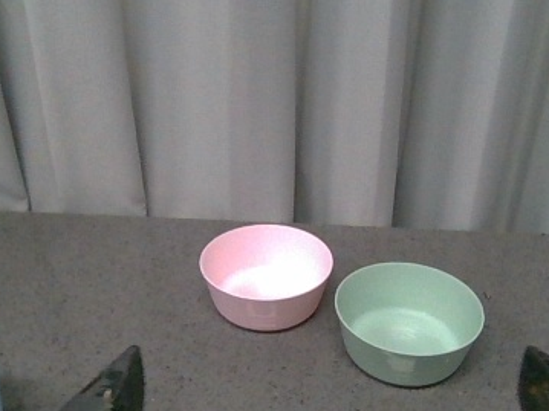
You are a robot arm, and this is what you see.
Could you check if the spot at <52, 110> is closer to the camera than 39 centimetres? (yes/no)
No.

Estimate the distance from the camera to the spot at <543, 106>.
The spot at <543, 106> has a depth from the camera of 67 centimetres.

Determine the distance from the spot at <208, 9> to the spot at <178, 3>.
A string stretched from the spot at <208, 9> to the spot at <178, 3> would measure 3 centimetres.

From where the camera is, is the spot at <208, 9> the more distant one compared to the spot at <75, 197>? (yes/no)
No.

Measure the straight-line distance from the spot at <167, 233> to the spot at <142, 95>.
From the spot at <167, 233> to the spot at <142, 95> it is 15 centimetres.

